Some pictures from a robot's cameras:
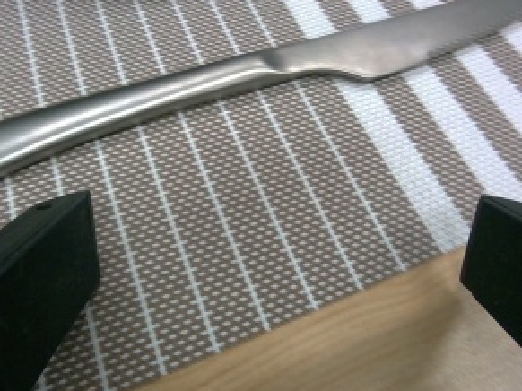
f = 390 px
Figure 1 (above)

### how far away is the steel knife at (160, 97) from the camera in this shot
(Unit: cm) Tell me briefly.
It's about 11.3 centimetres away.

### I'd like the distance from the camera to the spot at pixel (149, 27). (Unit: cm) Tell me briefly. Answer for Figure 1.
Its depth is about 13.2 centimetres.

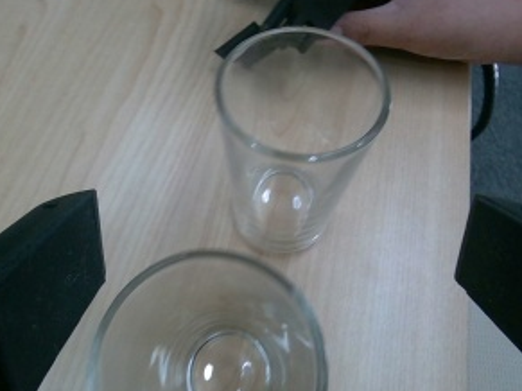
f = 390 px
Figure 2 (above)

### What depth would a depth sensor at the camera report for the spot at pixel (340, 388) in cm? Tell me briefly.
The depth is 19.8 centimetres.

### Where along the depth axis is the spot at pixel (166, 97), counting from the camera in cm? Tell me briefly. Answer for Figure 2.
About 27.7 centimetres from the camera.

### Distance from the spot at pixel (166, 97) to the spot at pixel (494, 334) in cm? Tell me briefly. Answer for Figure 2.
I'd say 24.9 centimetres.

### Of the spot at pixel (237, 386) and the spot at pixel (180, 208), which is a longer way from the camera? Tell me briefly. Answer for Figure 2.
I'd go with the spot at pixel (180, 208).

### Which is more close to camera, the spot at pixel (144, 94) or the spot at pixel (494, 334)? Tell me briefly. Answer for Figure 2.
Going with the spot at pixel (494, 334).

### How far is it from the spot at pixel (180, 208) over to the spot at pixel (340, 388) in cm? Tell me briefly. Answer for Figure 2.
roughly 13.3 centimetres

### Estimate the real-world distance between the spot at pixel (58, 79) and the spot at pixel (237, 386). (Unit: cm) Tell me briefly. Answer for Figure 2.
I get 24.6 centimetres.

